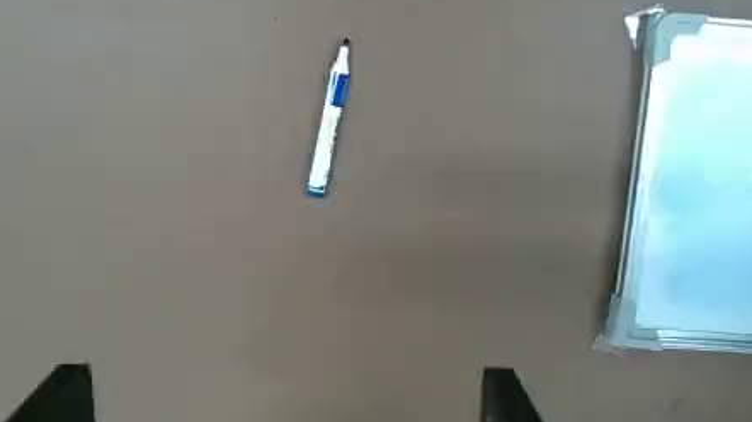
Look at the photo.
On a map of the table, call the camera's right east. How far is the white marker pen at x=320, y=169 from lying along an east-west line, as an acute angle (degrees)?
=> 78
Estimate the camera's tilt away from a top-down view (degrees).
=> 12
